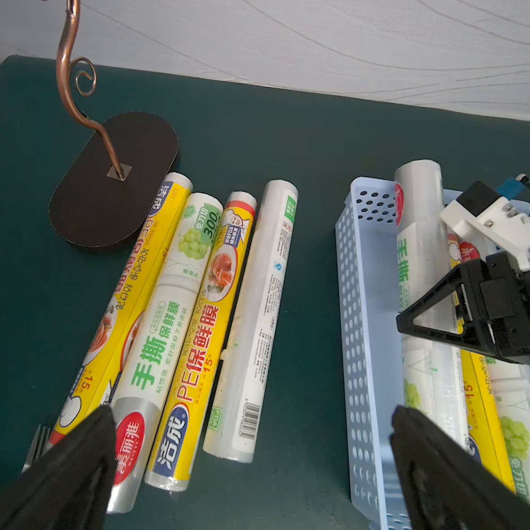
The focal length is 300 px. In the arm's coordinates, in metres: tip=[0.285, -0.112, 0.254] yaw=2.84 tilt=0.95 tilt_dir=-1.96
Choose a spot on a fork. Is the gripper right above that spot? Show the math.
Fork: at (43, 431)
Going straight down, the gripper lands at: (230, 423)
Error right in the image ≈ -0.177 m
Error up in the image ≈ -0.007 m
Image right, in the arm's axes = (cos(yaw), sin(yaw)) = (cos(2.84), sin(2.84)) = (-0.955, 0.297)
Image up, in the arm's axes = (-sin(yaw), cos(yaw)) = (-0.297, -0.955)
Move = error right × image right + error up × image up = -0.177 × (-0.955, 0.297) + (-0.007) × (-0.297, -0.955) = (0.171, -0.046) m
Target = tip + move = (0.285, -0.112) + (0.171, -0.046) = (0.456, -0.158) m
Length of the move = √(0.171² + (-0.046)²) = 0.177 m
Lined up (within 0.02 m)? 0.177 ≥ 0.02, so no
